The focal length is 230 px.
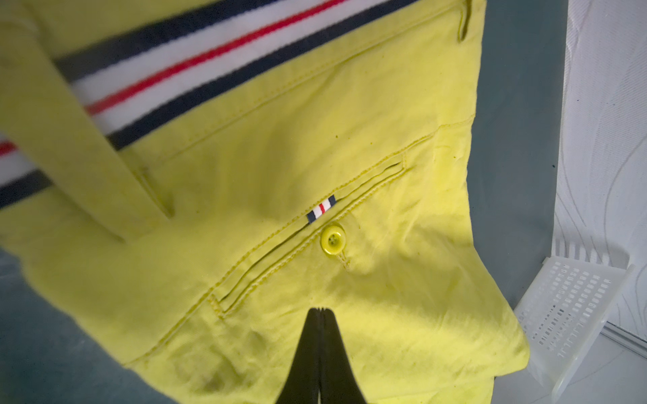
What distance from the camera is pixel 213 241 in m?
0.088

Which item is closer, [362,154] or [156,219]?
[156,219]

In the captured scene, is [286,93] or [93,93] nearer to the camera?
[93,93]

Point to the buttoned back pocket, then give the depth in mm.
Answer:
(332, 239), 124 mm

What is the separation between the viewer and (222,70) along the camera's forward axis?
0.076m

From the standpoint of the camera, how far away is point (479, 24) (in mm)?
119

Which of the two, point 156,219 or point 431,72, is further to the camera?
point 431,72

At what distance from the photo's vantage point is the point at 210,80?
7.5cm

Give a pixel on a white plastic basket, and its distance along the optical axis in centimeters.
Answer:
(573, 307), 40.7 centimeters

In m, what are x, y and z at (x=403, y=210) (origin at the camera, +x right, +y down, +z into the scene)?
(0.054, 0.008, 0.148)

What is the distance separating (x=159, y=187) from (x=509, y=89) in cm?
28.9

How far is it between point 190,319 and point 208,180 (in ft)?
0.176

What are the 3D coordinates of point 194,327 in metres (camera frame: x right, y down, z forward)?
(-0.051, 0.050, 0.092)

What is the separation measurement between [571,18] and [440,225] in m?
0.265

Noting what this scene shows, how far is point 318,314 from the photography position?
8.8 cm

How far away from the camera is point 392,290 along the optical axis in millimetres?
142

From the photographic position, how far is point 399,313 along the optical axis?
138 mm

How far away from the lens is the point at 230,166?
8.6 centimetres

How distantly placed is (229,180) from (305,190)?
0.111 ft
